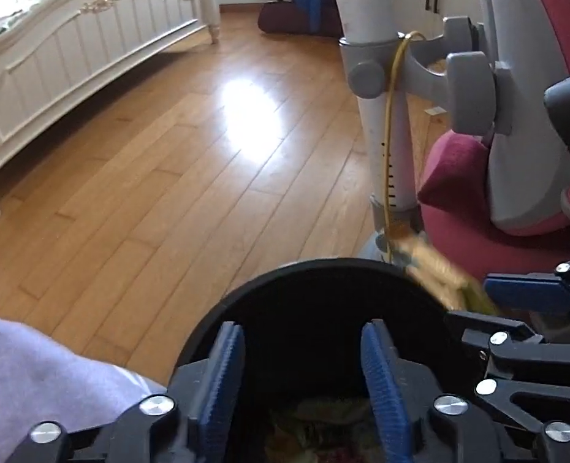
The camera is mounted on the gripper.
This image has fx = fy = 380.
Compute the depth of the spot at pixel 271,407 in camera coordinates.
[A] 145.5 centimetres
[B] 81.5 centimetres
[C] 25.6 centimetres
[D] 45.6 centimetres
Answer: D
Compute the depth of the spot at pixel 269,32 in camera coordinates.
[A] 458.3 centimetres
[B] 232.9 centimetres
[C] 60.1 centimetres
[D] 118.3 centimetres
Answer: B
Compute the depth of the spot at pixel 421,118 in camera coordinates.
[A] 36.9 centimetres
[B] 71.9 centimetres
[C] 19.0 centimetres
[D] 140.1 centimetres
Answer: D
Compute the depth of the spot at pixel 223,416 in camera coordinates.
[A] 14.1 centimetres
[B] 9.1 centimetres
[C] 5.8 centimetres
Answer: B
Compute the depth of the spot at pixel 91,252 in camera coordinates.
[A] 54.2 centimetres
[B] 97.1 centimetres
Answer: B
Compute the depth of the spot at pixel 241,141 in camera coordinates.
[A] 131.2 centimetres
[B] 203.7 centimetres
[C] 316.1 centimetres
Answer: A
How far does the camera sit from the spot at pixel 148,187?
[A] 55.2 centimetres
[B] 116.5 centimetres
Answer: B
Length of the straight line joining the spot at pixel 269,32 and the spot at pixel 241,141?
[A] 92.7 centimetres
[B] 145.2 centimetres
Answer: B
